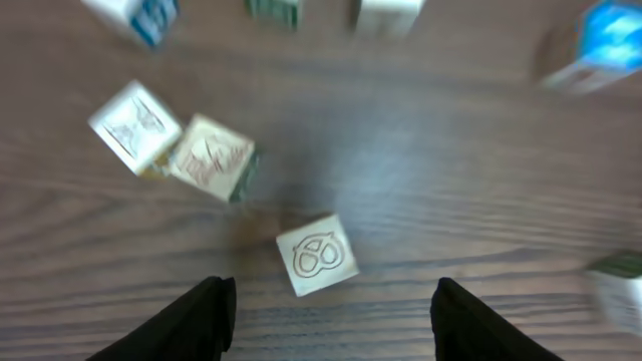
**Question:** Which would be the incorrect pick if the instruction was 'take the one on the right in this view', the white cube at (315, 250) or the pale wooden cube at (134, 124)?
**Answer:** the pale wooden cube

**Question:** Which of the pale wooden cube at (134, 124) or the white cube at (315, 250) sits with a smaller gap to the image's upper border?
**Answer:** the pale wooden cube

